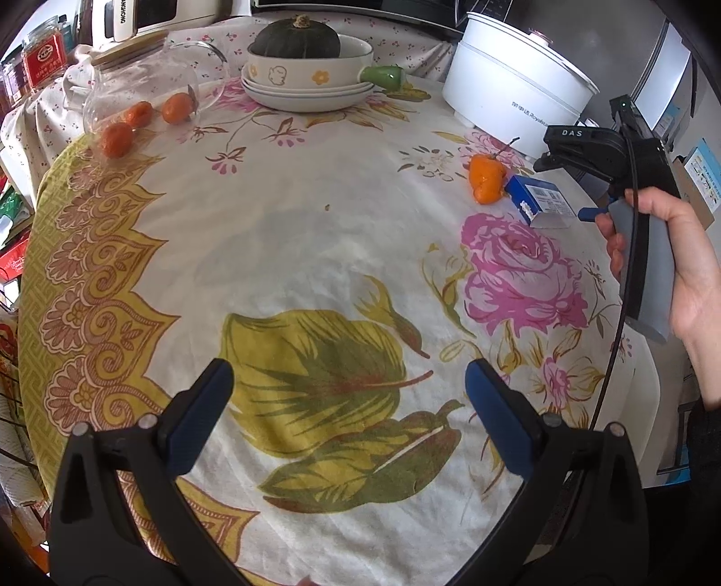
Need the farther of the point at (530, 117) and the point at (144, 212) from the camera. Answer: the point at (530, 117)
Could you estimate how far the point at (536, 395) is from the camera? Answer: 6.1 in
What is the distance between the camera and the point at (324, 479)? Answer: 4.6 in
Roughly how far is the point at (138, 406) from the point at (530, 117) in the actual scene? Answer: 19.1 in
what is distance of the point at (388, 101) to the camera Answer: 12.6 in
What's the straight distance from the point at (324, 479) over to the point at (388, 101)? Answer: 16.3 in
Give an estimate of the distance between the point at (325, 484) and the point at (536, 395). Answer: 6.1 in
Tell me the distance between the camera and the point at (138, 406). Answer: 4.4 in
